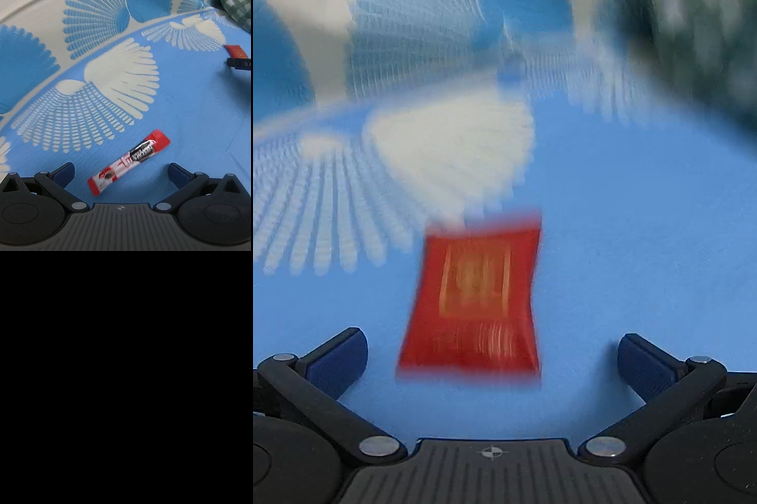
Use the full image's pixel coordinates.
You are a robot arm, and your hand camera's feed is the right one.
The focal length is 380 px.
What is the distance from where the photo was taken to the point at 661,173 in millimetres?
240

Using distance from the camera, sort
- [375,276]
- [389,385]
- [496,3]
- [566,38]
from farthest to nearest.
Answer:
[566,38]
[496,3]
[375,276]
[389,385]

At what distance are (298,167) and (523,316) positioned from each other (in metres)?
0.180

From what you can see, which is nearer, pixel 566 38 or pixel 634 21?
pixel 566 38

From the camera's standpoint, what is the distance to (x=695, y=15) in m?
0.282

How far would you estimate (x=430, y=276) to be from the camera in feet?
0.549

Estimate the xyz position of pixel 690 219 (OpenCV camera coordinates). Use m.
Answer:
(0.109, -0.018, 0.206)

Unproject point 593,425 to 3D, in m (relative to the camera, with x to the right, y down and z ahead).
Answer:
(0.032, 0.061, 0.124)

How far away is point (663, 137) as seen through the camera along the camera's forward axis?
10.92 inches

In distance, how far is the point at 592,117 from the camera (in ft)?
0.946

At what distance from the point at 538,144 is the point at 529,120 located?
0.033 meters

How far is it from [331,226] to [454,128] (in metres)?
0.114

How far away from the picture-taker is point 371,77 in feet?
0.805

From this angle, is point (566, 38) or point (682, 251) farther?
point (566, 38)

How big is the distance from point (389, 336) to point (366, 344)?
1.3 centimetres

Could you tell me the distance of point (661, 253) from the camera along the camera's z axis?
0.610ft

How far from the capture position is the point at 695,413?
7.0 centimetres
